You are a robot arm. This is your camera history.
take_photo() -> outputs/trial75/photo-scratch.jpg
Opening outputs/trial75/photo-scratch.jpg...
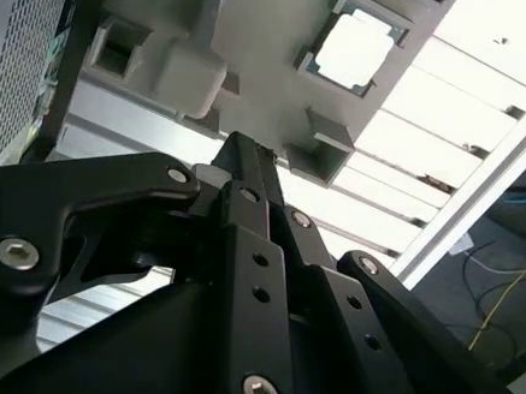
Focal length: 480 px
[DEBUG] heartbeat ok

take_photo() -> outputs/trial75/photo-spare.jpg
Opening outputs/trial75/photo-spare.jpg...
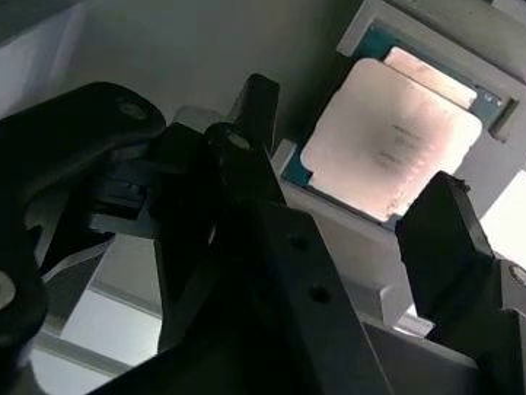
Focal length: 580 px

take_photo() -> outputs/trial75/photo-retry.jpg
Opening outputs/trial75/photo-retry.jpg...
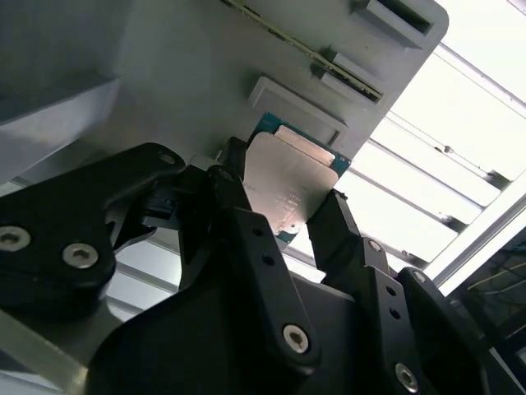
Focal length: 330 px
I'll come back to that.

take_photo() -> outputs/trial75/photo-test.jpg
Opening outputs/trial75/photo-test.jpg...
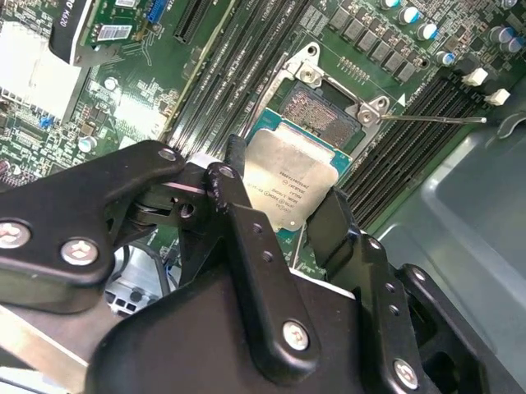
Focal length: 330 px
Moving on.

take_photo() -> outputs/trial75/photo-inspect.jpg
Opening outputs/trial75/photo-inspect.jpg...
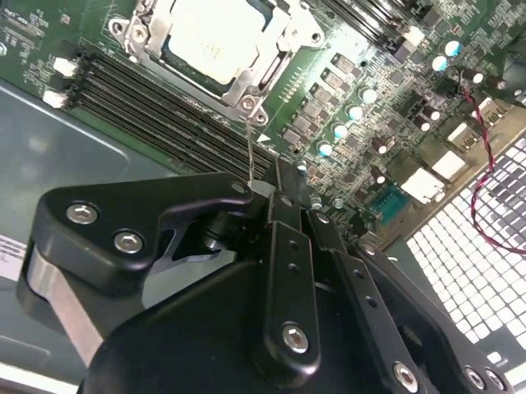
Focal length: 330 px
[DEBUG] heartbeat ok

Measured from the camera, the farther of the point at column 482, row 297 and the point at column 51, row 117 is the point at column 51, row 117.
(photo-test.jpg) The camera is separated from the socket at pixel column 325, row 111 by 0.207 metres.
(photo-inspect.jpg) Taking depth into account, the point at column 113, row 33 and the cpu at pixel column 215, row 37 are 0.058 metres apart.
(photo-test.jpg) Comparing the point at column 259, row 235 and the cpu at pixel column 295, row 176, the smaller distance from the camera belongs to the point at column 259, row 235.
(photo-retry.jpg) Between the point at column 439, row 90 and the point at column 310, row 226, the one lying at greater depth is the point at column 439, row 90.
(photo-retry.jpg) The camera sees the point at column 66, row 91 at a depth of 0.144 metres.
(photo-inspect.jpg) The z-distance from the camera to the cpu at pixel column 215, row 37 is 0.175 metres.
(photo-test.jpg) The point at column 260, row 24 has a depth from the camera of 0.186 metres.
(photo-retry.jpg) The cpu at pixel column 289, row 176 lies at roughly 0.142 metres from the camera.
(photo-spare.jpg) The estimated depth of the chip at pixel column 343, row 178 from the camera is 0.173 metres.
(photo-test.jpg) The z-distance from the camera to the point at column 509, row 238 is 0.163 metres.
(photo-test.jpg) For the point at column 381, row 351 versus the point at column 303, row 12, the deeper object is the point at column 303, row 12.
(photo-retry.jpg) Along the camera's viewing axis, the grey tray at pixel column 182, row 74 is 0.180 metres out.
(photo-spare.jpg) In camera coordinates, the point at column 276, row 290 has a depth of 0.077 metres.
